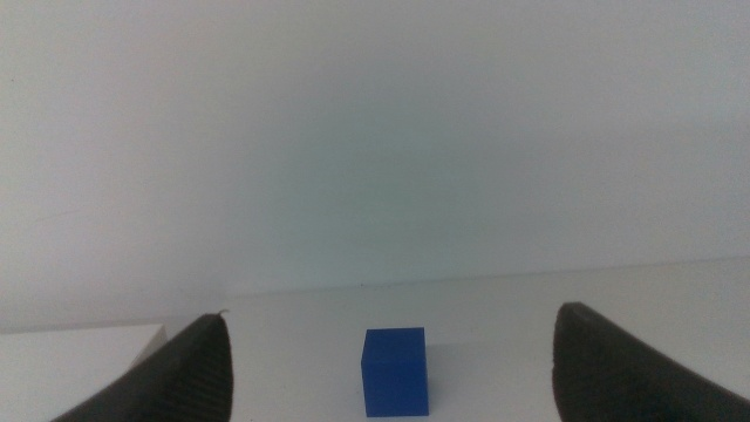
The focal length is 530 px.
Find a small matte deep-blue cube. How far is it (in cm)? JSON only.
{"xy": [394, 358], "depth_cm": 41.6}
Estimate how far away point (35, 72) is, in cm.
58.2
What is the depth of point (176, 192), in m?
0.62
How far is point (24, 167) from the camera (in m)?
0.61
